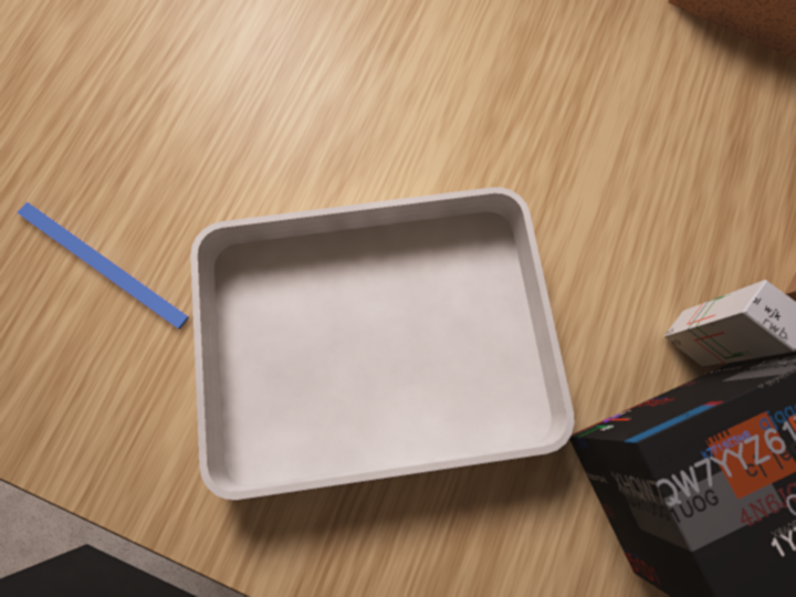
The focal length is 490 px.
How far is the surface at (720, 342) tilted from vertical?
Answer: 0°.
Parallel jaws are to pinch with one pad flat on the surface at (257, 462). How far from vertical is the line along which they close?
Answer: 0°.
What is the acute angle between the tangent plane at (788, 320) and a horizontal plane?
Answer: 0°.
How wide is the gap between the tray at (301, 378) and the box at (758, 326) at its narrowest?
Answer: 87 mm.
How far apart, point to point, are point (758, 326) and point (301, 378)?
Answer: 274 mm.
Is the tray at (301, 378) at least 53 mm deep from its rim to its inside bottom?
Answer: No.
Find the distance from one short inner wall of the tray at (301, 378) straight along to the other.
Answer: 219 mm.
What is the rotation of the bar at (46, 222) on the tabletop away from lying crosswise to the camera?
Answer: 34°.
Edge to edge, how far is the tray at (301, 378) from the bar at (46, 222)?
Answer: 16 mm.
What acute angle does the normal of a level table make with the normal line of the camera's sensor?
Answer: 14°.
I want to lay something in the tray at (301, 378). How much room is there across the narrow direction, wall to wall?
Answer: 167 mm.
